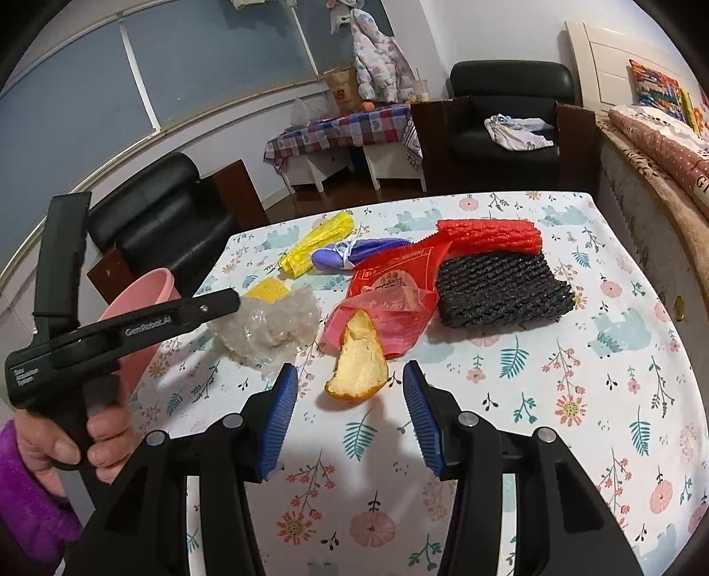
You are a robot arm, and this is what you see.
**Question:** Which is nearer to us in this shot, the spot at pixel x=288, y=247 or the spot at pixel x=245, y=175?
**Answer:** the spot at pixel x=288, y=247

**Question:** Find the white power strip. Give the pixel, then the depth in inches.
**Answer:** not found

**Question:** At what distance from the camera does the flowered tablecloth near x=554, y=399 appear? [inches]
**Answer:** about 4.7 inches

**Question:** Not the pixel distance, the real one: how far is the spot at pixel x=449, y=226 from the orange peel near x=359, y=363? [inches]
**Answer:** about 4.9 inches

